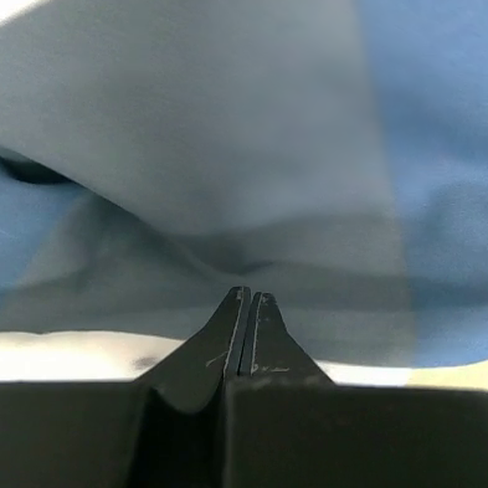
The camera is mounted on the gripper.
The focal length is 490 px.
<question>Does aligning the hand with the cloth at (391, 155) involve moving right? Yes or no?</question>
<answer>Yes.</answer>
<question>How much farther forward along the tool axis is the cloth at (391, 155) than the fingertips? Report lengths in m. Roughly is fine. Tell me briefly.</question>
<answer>Around 0.06 m forward.</answer>
